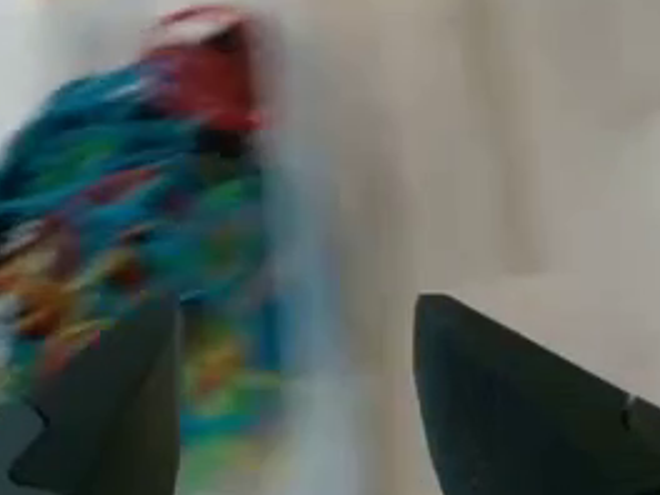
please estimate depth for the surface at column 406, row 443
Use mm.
245

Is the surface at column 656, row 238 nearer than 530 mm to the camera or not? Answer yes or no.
yes

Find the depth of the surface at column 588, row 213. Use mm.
243

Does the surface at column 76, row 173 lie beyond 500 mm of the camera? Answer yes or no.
no

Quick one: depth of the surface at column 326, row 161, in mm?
277

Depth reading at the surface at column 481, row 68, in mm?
265

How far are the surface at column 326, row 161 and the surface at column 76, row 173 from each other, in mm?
84

